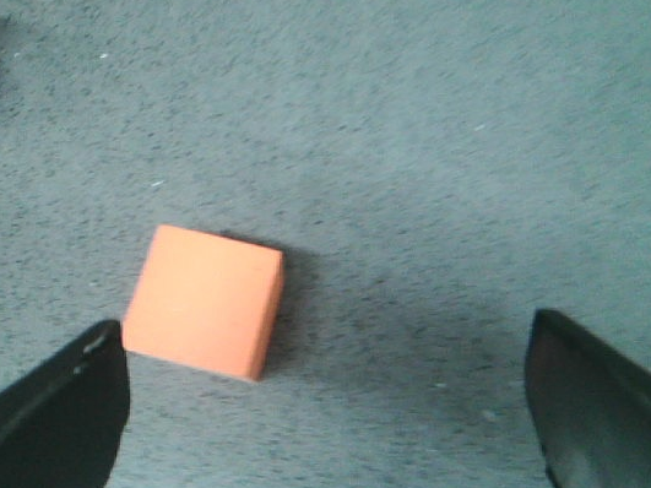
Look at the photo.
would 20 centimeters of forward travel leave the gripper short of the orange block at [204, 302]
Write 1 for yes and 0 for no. 0
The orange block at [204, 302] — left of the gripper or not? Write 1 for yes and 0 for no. 1
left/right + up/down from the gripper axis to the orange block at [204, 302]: left by 6.0 centimeters and down by 7.3 centimeters
